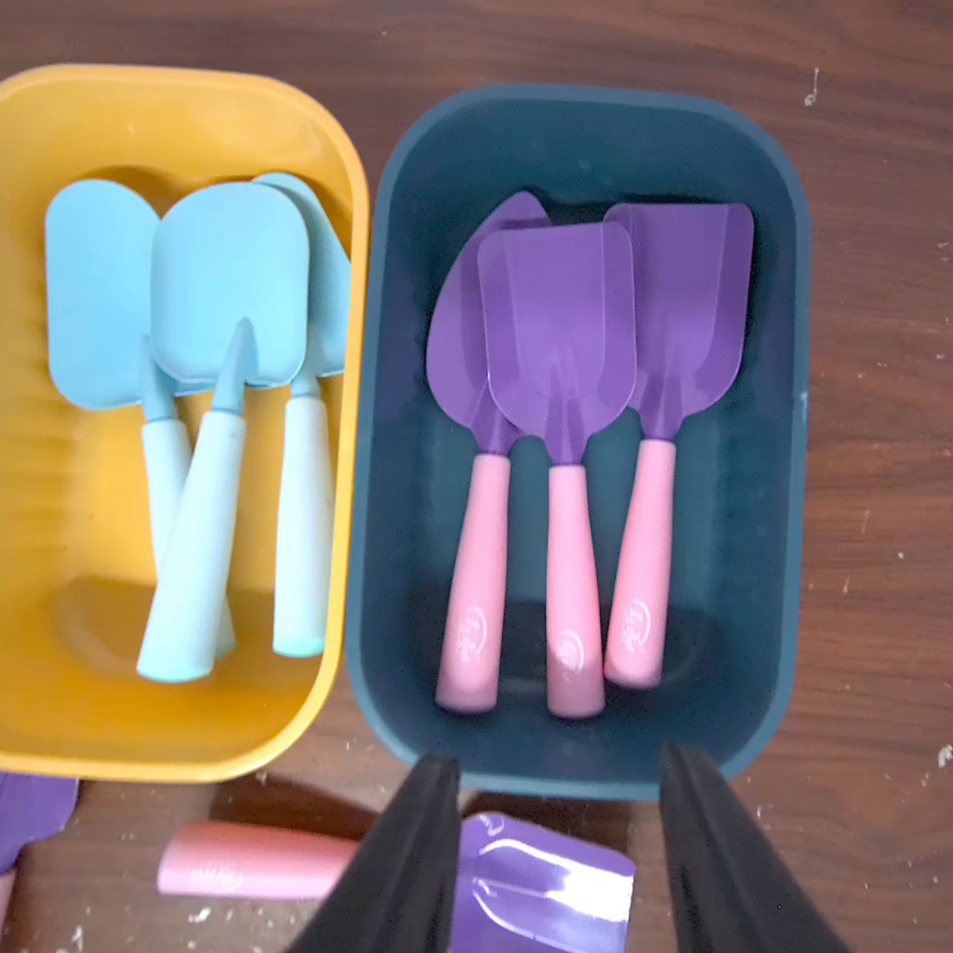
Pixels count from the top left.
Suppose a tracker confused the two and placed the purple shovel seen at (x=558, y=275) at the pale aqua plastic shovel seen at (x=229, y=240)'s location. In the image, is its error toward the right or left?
Left
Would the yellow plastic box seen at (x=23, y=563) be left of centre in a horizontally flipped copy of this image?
No
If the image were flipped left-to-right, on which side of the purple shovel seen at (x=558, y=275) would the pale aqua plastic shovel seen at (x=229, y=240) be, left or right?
Right
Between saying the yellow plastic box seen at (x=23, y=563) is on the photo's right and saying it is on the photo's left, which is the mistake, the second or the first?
The first
